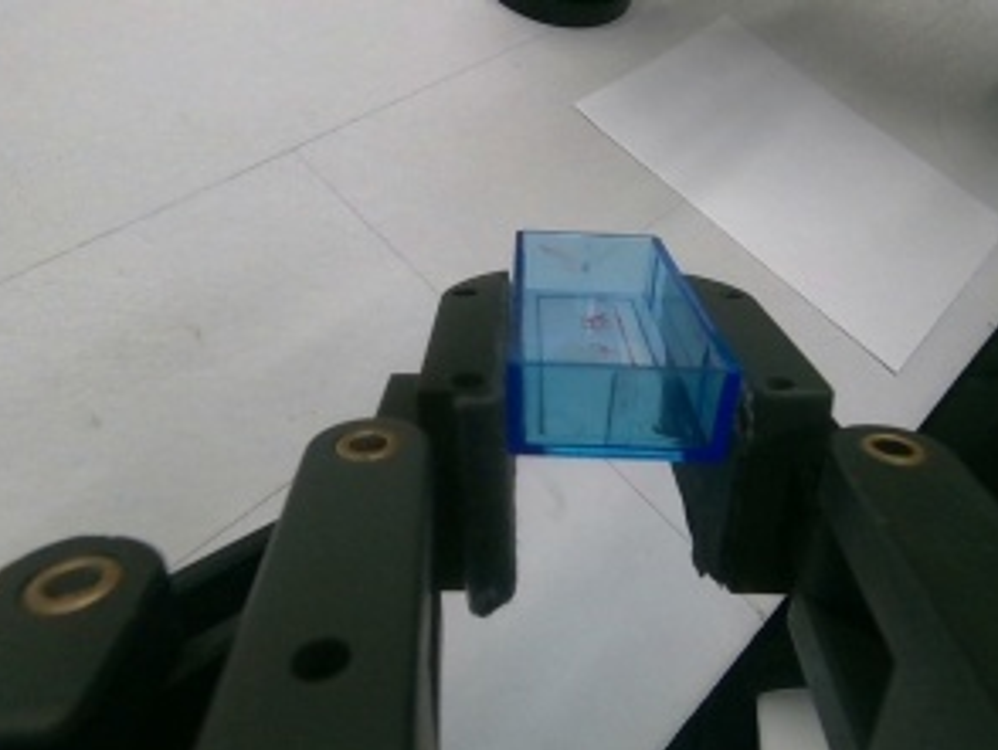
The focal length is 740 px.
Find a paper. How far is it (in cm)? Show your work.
Location: (816, 191)
Endpoints: (658, 59), (953, 299)
Size in the image = sqrt((953 - 658)^2 + (299 - 59)^2) = 380 px
Physical size ≈ 14.7 cm
Depth = focal length * physical size / size in the image = 740 * 14.7 / 380 = 28.6 cm
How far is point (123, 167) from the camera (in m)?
0.216
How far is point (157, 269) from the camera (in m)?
0.202
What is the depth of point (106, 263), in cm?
20.0
